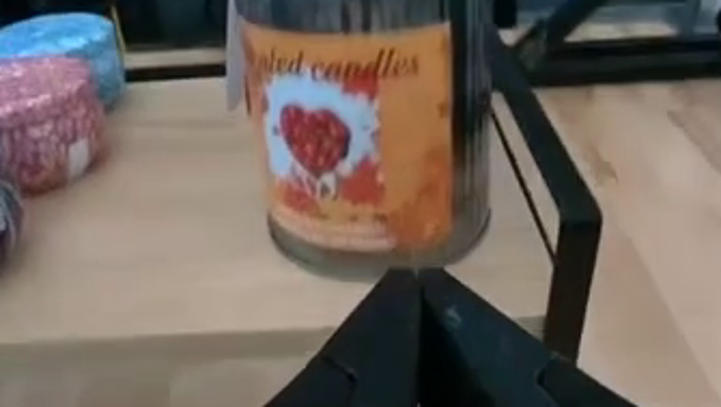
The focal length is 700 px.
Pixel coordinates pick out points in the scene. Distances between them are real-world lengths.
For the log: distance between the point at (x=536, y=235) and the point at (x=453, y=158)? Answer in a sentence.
distance from the point at (x=536, y=235) to the point at (x=453, y=158) is roughly 4.8 centimeters
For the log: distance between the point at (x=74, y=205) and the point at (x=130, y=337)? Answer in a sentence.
distance from the point at (x=74, y=205) to the point at (x=130, y=337) is roughly 8.4 centimeters
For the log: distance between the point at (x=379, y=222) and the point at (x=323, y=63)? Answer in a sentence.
distance from the point at (x=379, y=222) to the point at (x=323, y=63) is roughly 5.0 centimeters
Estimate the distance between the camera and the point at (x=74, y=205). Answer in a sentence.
The point at (x=74, y=205) is at a depth of 26.2 centimeters.
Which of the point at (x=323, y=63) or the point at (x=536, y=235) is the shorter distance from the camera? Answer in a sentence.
Between the point at (x=323, y=63) and the point at (x=536, y=235), the one closer to the camera is the point at (x=323, y=63).
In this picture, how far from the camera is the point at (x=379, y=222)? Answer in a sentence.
The distance between the camera and the point at (x=379, y=222) comes out to 20.3 centimeters.
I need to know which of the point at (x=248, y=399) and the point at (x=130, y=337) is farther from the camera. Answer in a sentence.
Comparing the point at (x=248, y=399) with the point at (x=130, y=337), the object at greater depth is the point at (x=248, y=399).
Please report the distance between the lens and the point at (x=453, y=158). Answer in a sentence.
The estimated depth of the point at (x=453, y=158) from the camera is 20.1 centimeters.
